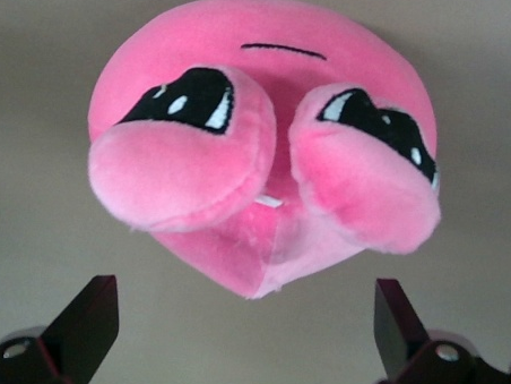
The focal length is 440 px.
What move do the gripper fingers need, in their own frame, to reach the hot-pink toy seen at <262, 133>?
Right by 5 mm / up by 61 mm / back by 16 mm

